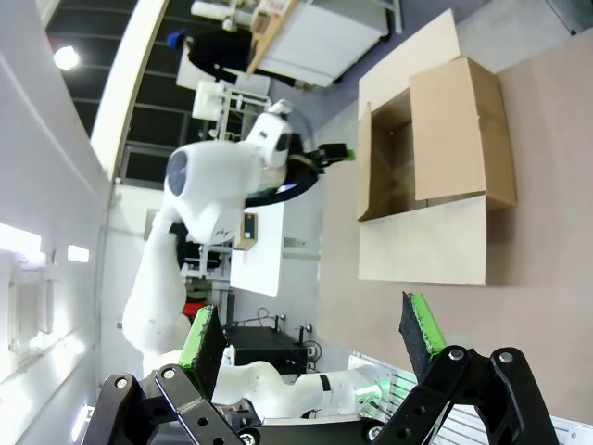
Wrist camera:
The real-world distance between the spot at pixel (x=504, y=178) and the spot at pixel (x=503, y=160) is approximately 3.3 centimeters.
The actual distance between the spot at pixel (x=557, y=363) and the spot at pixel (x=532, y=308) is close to 10.8 centimeters.
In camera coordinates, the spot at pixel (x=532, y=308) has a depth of 44.5 centimeters.
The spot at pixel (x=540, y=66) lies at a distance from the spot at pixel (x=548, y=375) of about 52.7 centimeters.
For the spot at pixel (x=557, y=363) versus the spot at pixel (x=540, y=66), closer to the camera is the spot at pixel (x=557, y=363).
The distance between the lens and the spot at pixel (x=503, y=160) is 48.8 centimeters.
